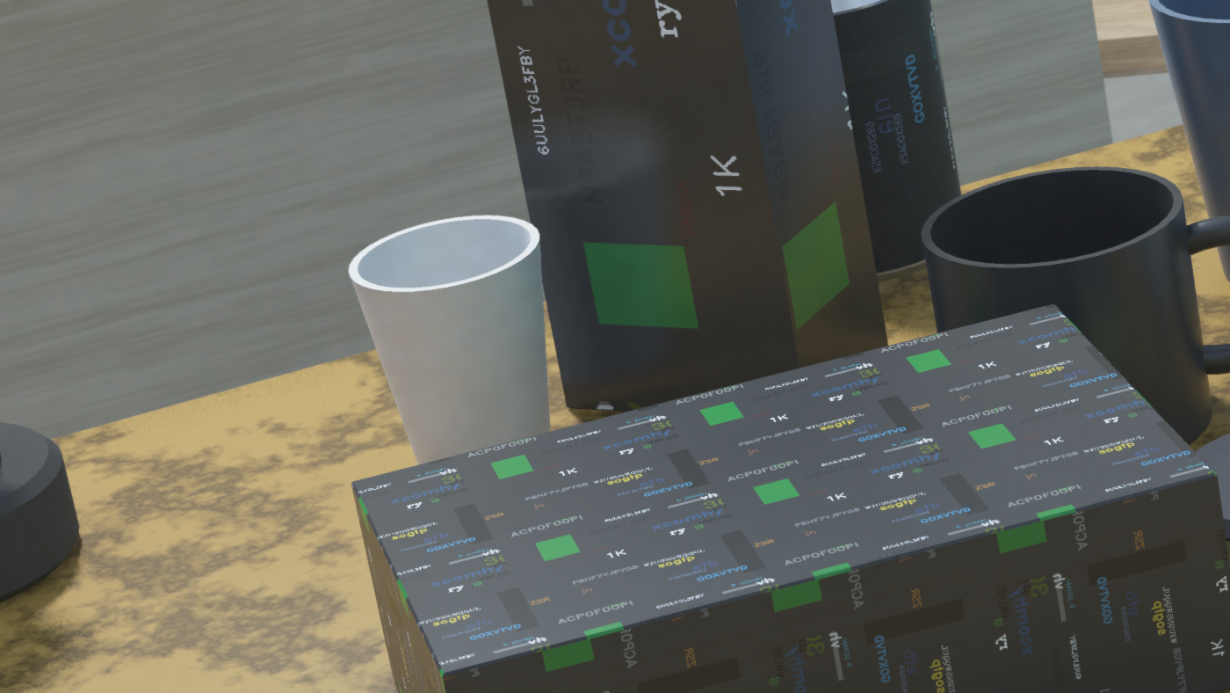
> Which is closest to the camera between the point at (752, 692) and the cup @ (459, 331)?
the point at (752, 692)
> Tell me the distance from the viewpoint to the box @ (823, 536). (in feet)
4.4ft
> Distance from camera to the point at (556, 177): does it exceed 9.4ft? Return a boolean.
false
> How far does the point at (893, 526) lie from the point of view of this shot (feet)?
4.4ft
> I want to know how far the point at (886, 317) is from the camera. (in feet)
5.5ft
